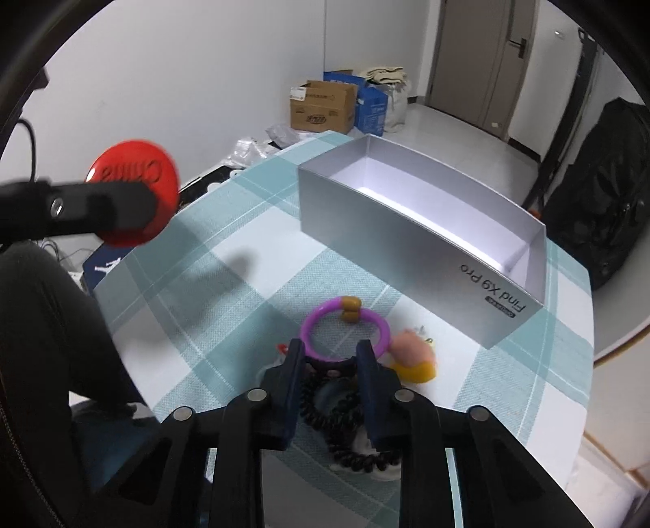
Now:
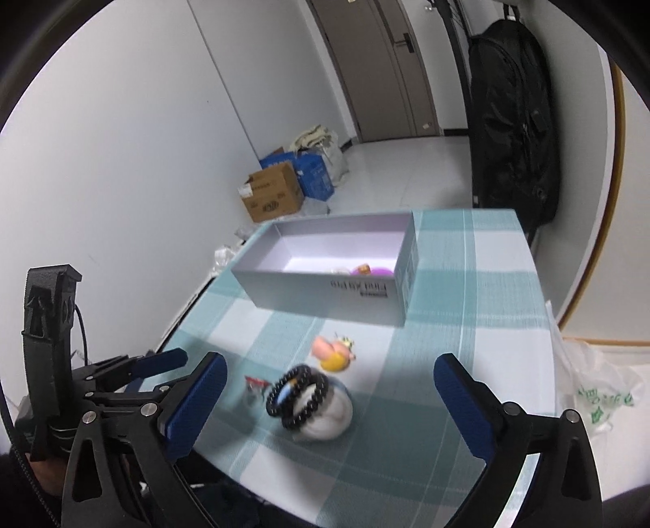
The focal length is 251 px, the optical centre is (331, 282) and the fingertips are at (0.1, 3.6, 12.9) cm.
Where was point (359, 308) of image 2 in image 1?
[459, 307]
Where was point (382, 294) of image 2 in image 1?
[511, 312]
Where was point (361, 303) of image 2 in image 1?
[469, 305]
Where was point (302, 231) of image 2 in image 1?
[393, 162]
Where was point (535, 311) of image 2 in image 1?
[585, 388]
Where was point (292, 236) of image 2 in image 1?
[379, 161]
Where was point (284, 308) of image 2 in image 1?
[346, 252]
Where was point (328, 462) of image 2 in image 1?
[365, 500]
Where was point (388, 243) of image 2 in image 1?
[498, 238]
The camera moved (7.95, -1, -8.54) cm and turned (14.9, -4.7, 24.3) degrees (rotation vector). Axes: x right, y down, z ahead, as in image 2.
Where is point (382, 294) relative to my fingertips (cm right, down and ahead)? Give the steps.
Same point in image 1: (511, 312)
Lens distortion: too large to triangulate
Estimated depth: about 19.4 cm
Right of the camera = (x - centre x) * depth / focal length = (382 - 331) * 19.4 / 251 = 3.9 cm
Down from the camera = (y - centre y) * depth / focal length = (294 - 282) * 19.4 / 251 = 0.9 cm
From the fingertips = (right, down, depth) - fingertips = (3.9, 0.9, 19.4) - (0.1, 3.6, 12.9) = (3.8, -2.7, 6.5) cm
Is that point where the fingertips would close? no
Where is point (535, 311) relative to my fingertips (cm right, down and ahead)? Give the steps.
Same point in image 1: (585, 388)
Lens distortion: too large to triangulate
Estimated depth: about 17.0 cm
Right of the camera: about 18.4 cm
Down from the camera: about 2.6 cm
From the fingertips = (right, down, depth) - fingertips = (18.4, 2.6, 17.0) - (0.1, 3.6, 12.9) = (18.3, -1.0, 4.1) cm
Is that point where the fingertips would close? no
